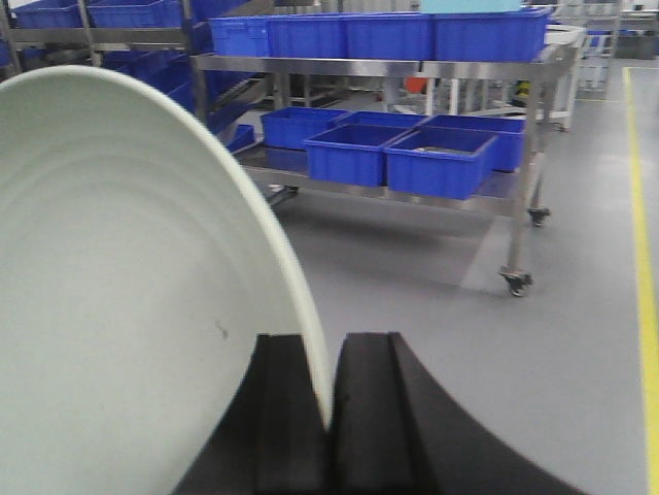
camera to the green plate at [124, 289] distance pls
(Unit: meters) Estimated at 0.17m.
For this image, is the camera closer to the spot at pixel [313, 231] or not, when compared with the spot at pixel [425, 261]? no
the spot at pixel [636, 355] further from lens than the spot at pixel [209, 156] yes
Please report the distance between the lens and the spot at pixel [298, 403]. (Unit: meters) Maybe 0.09m.
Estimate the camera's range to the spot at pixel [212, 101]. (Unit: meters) I'd say 2.60m.
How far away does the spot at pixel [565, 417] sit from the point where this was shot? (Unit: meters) 1.43m or so.
